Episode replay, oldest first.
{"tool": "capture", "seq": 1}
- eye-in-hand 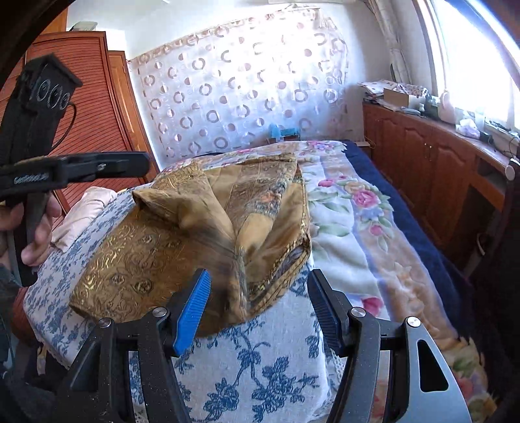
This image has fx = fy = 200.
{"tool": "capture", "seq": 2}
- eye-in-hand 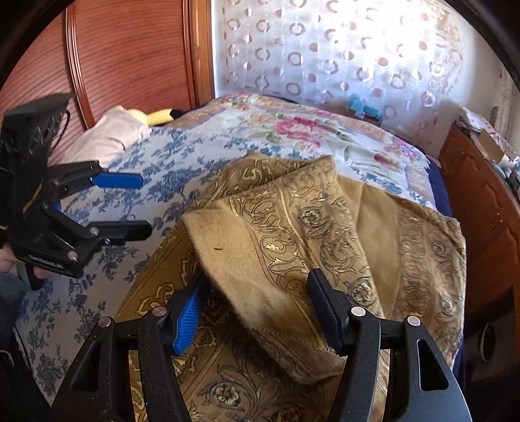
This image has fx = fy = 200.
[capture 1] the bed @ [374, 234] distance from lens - 54.8 cm
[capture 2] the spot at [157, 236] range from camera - 17.7 cm
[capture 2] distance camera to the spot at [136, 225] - 13.1 cm
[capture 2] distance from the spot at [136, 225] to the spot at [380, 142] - 112.1 cm
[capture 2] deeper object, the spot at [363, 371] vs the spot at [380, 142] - the spot at [380, 142]
